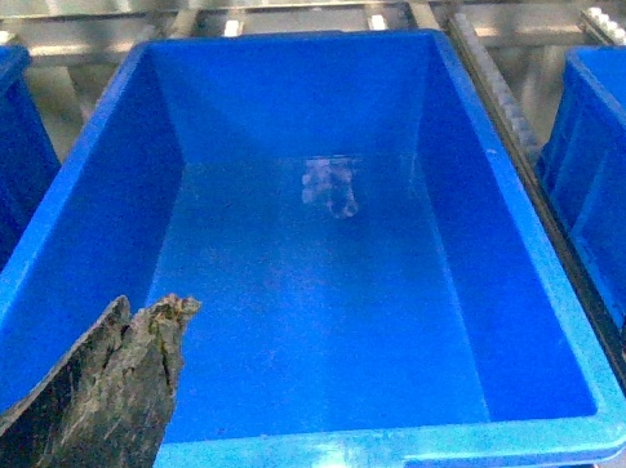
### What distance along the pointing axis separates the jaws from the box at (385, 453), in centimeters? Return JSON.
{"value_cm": 6.9}

